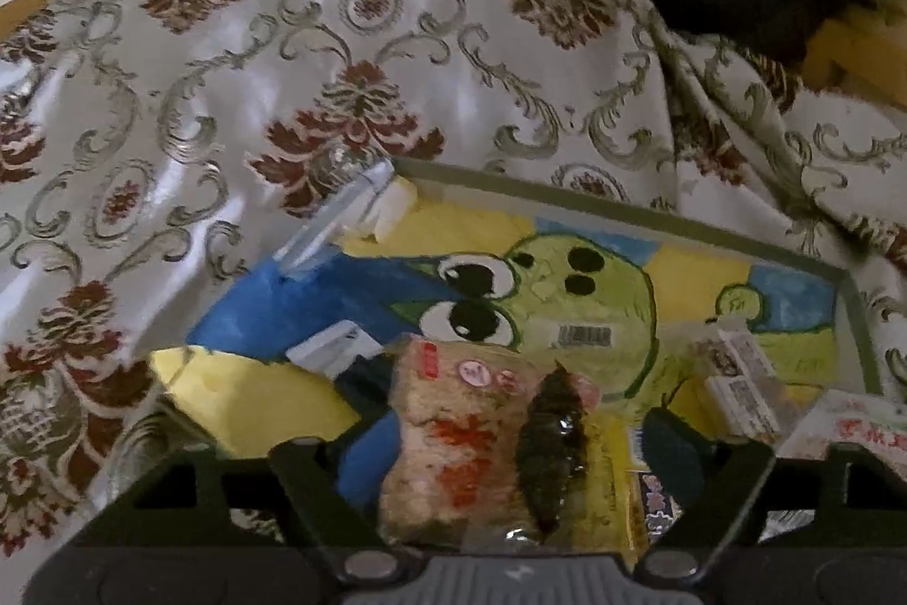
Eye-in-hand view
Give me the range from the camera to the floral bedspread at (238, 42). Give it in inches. Approximately 15.1 in
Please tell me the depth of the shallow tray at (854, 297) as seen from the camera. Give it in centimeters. Approximately 29.1 cm
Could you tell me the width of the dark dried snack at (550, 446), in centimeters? Approximately 2.7 cm
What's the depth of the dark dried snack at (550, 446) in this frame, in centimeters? Approximately 18.8 cm
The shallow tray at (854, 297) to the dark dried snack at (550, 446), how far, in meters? Approximately 0.242 m
